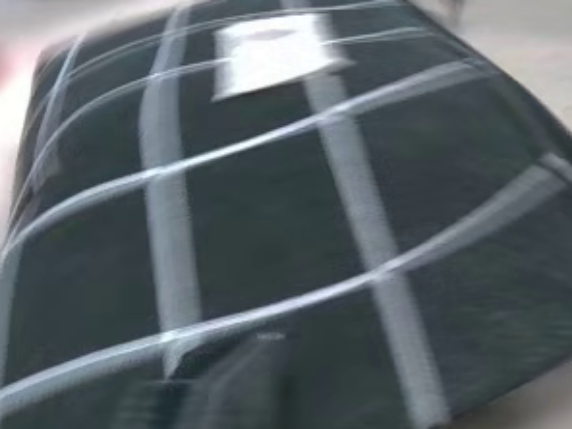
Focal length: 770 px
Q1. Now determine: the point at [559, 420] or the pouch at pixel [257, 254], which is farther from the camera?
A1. The pouch at pixel [257, 254].

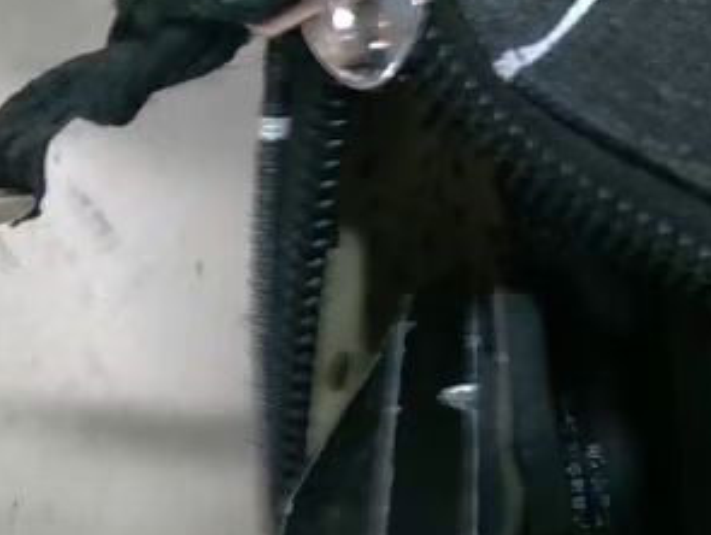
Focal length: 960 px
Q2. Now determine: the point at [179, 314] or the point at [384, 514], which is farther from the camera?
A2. The point at [179, 314].

